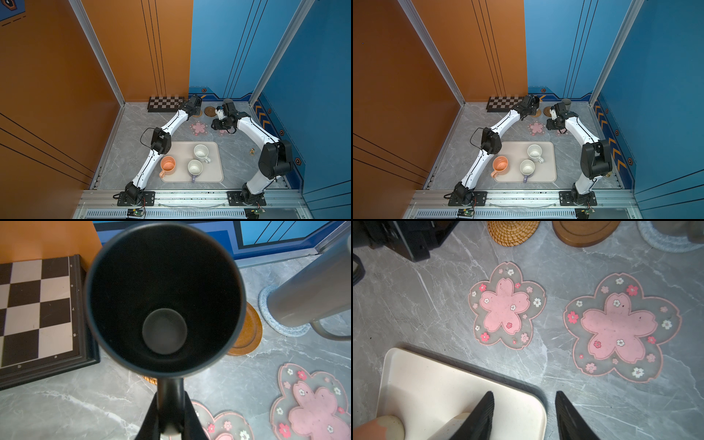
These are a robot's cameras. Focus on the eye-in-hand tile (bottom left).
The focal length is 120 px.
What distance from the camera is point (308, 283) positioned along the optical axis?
6.99 inches

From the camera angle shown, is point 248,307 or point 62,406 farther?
point 248,307

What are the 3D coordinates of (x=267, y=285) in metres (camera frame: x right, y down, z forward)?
(0.213, -0.088, 0.271)

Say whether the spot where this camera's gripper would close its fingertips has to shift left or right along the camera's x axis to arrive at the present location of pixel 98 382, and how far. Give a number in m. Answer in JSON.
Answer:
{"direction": "left", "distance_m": 0.102}

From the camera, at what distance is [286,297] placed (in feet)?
0.681

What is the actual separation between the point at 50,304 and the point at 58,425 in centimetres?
14.6

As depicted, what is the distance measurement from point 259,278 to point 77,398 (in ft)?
1.286

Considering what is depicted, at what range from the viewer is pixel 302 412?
0.191 m

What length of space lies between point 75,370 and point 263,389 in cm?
28.9

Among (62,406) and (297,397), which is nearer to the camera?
(62,406)

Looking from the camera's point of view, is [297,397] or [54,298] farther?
[297,397]

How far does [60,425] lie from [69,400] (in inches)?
1.03

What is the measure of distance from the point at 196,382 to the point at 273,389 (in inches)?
5.04

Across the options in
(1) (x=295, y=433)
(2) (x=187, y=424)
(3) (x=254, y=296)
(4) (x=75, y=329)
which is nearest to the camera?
(2) (x=187, y=424)

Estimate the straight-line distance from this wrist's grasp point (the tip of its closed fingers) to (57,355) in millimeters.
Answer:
146

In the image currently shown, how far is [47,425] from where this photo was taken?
15.4 centimetres

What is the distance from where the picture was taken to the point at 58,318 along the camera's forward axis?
0.160 meters

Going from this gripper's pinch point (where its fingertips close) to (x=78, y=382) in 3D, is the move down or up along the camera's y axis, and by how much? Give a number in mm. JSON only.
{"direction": "down", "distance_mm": 20}

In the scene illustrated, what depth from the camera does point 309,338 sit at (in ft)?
0.785

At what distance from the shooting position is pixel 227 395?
18.8cm

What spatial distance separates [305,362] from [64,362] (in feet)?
1.232

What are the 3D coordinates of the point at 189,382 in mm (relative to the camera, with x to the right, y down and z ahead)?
(28, 78, 188)

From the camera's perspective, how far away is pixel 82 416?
160 millimetres

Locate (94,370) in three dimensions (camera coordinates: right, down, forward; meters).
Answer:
(-0.111, 0.057, 0.179)

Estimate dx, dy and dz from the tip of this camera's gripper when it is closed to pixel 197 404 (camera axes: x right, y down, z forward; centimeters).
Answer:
(3.9, 5.2, 8.4)

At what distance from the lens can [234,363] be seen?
0.676 ft

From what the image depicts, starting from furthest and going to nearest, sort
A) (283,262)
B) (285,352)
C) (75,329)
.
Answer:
(283,262) → (285,352) → (75,329)
